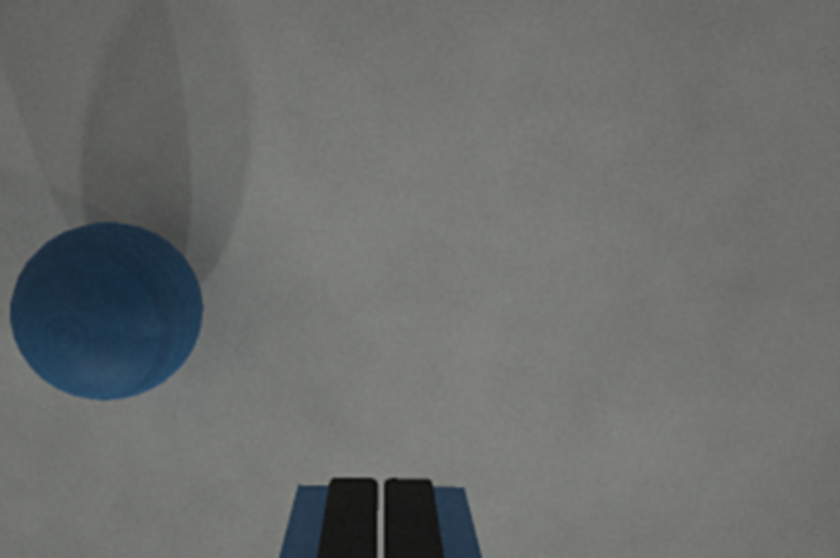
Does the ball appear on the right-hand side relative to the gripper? No
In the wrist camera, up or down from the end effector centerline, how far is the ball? Up: 32 millimeters
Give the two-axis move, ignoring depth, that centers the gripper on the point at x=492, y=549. Right: 33 millimeters, down: 50 millimeters
